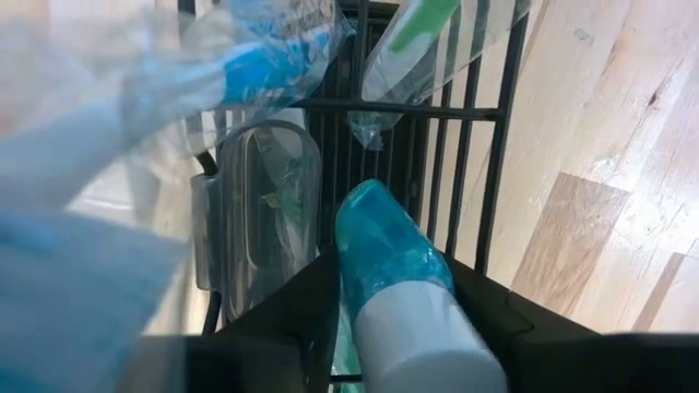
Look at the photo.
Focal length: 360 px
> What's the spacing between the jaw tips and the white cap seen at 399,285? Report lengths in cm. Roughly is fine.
4
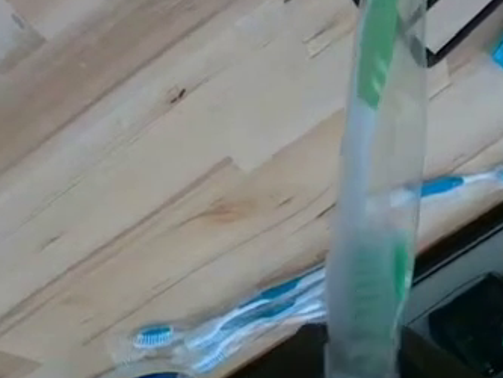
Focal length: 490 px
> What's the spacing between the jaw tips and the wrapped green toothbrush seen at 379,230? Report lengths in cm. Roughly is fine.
3
